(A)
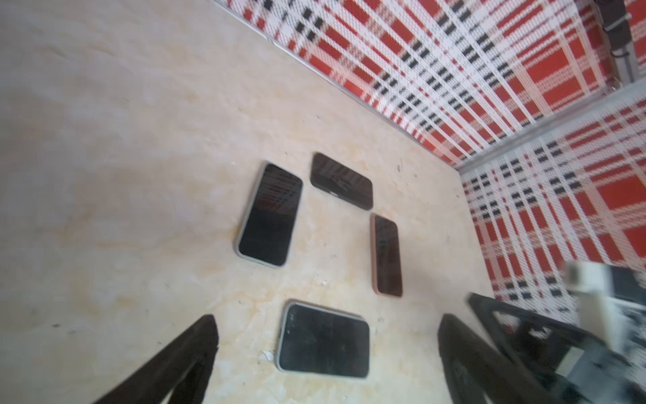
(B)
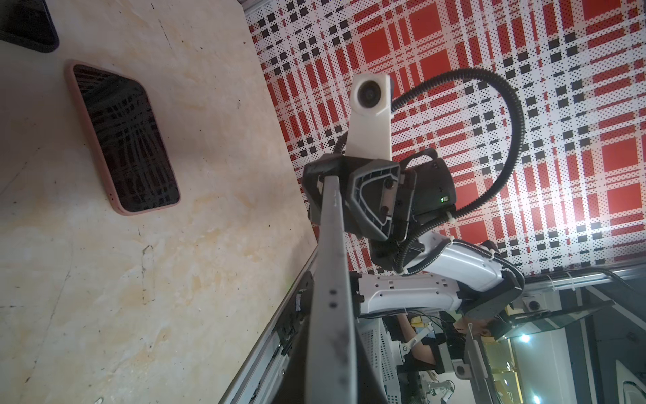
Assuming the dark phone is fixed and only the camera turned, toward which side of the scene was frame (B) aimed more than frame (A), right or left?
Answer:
right
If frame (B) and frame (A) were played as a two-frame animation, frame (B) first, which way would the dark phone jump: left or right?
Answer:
right
